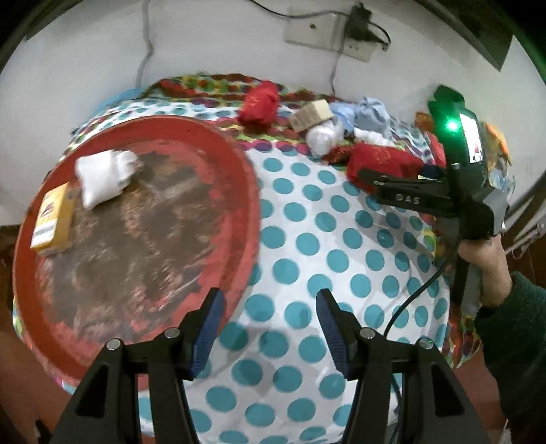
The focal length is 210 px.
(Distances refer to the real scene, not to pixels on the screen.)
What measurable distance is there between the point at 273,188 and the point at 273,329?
0.147m

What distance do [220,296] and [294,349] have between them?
0.086 metres

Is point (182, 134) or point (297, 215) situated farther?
point (182, 134)

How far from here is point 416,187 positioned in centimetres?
14.9

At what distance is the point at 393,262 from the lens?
0.202m

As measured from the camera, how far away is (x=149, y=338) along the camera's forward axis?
141mm

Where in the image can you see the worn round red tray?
[143, 218]

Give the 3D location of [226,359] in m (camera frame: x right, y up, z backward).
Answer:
(-0.034, -0.098, -0.144)

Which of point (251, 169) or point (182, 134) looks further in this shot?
point (182, 134)

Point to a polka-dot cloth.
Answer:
[307,218]

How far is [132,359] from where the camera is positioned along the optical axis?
61 millimetres

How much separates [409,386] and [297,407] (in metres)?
0.121

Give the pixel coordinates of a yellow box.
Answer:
(51, 218)

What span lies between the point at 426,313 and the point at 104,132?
479mm

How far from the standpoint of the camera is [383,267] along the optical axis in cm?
19.8

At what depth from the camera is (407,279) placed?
194 mm

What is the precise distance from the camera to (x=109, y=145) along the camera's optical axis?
0.732ft

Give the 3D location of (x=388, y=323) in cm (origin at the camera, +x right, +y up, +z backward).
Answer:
(11.6, -8.6, -16.9)

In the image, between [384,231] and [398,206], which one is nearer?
[398,206]

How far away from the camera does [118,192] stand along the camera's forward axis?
191 millimetres
